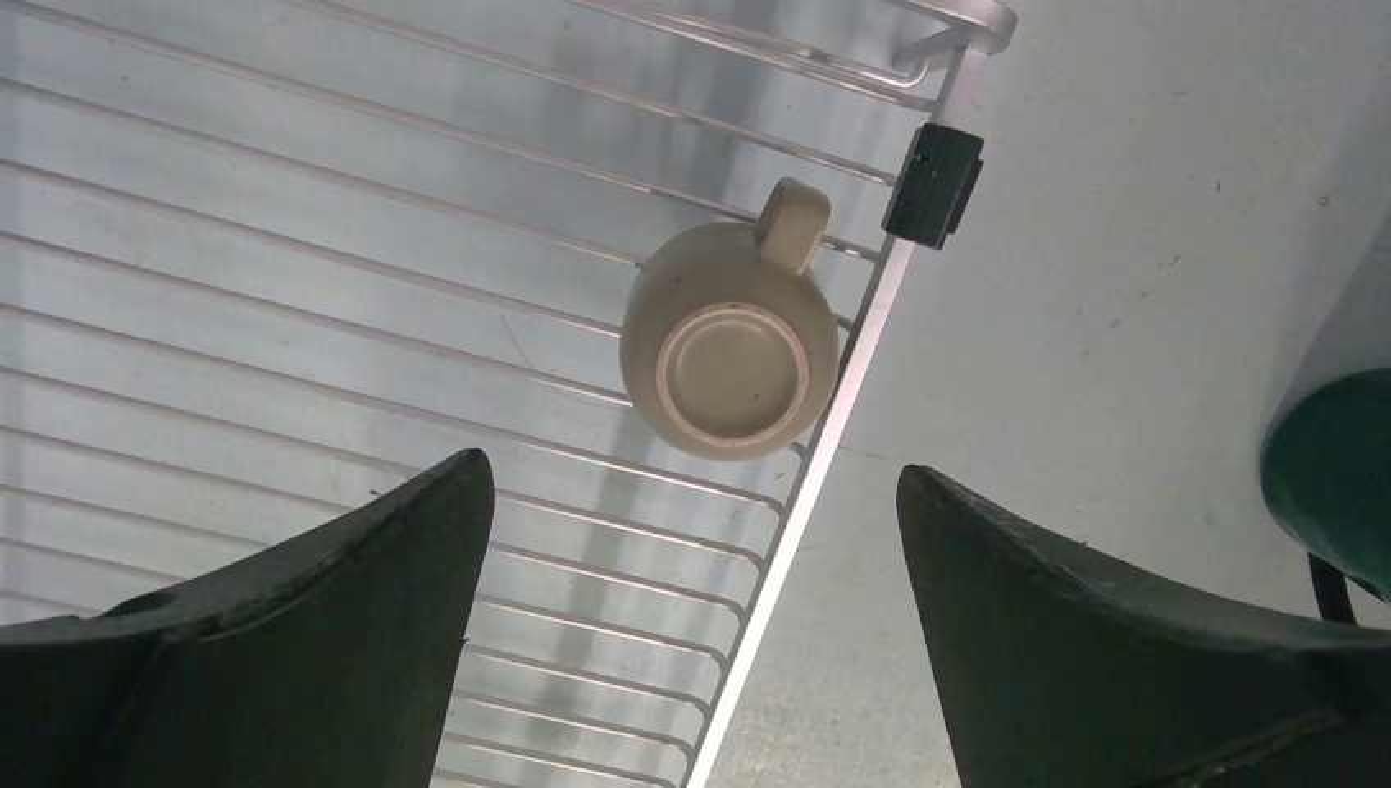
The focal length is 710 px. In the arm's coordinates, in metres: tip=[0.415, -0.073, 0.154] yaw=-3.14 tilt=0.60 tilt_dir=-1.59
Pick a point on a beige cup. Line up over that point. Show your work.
Beige cup: at (732, 343)
Where the gripper would land: (691, 418)
Offset right in the image ≈ 0.011 m
Offset up in the image ≈ 0.021 m
Image right, in the arm's axes = (cos(yaw), sin(yaw)) = (cos(-3.14), sin(-3.14)) = (-1.000, -0.002)
Image up, in the arm's axes = (-sin(yaw), cos(yaw)) = (0.002, -1.000)
Move = offset right × image right + offset up × image up = 0.011 × (-1.000, -0.002) + 0.021 × (0.002, -1.000) = (-0.011, -0.021) m
New position = tip + move = (0.415, -0.073) + (-0.011, -0.021) = (0.404, -0.094) m
Length of the move = √((-0.011)² + (-0.021)²) = 0.024 m
Lined up already (within 0.02 m)? 0.024 ≥ 0.02, so no
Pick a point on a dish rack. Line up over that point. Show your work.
Dish rack: at (345, 196)
Where the gripper would land: (691, 418)
Offset right in the image ≈ -0.130 m
Offset up in the image ≈ 0.059 m
Image right, in the arm's axes = (cos(yaw), sin(yaw)) = (cos(-3.14), sin(-3.14)) = (-1.000, -0.002)
Image up, in the arm's axes = (-sin(yaw), cos(yaw)) = (0.002, -1.000)
Move = offset right × image right + offset up × image up = -0.130 × (-1.000, -0.002) + 0.059 × (0.002, -1.000) = (0.130, -0.059) m
New position = tip + move = (0.415, -0.073) + (0.130, -0.059) = (0.545, -0.132) m
Length of the move = √(0.130² + (-0.059)²) = 0.143 m
Lined up already (within 0.02 m)? 0.143 ≥ 0.02, so no
